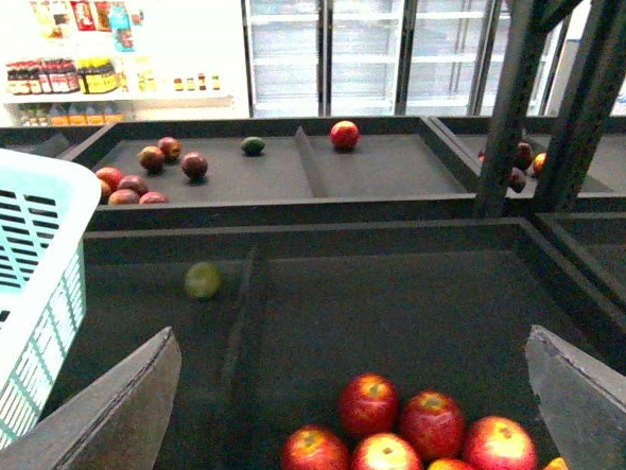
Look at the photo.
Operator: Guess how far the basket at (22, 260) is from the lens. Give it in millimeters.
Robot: Around 439 millimeters.
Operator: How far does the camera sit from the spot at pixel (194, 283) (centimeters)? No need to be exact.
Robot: Roughly 71 centimeters.
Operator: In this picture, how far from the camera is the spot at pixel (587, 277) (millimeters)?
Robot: It's 753 millimeters away.
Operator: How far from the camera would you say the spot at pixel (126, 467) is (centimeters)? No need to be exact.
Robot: I'd say 8 centimeters.
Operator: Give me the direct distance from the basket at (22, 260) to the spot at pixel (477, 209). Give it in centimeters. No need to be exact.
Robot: roughly 82 centimeters
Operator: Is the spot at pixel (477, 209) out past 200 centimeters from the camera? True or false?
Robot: false
